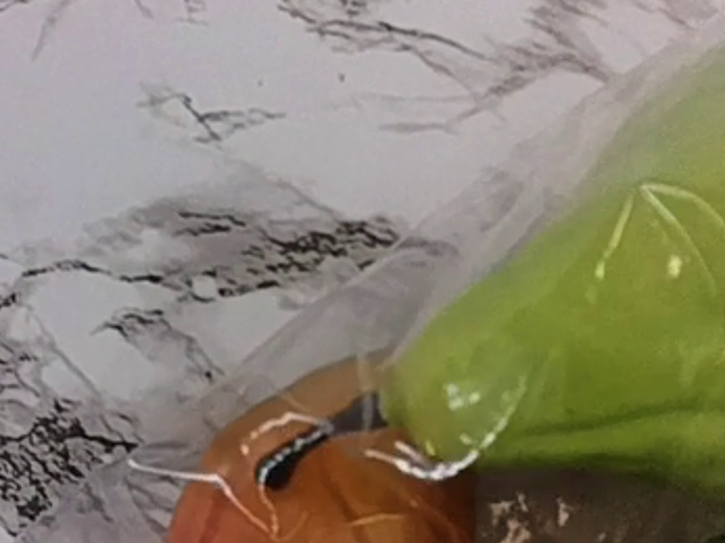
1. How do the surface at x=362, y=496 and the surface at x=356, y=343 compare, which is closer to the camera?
the surface at x=362, y=496
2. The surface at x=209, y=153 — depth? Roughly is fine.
roughly 0.16 m
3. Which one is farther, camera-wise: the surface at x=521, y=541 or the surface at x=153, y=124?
the surface at x=153, y=124
